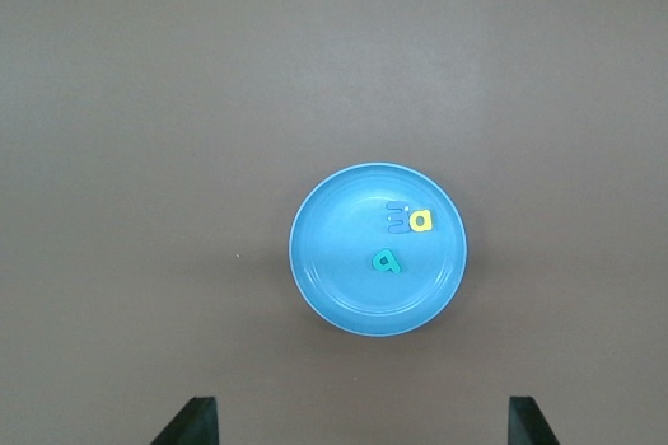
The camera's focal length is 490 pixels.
To be level with the blue plate near (379, 248), the gripper must still advance 40.7 cm.
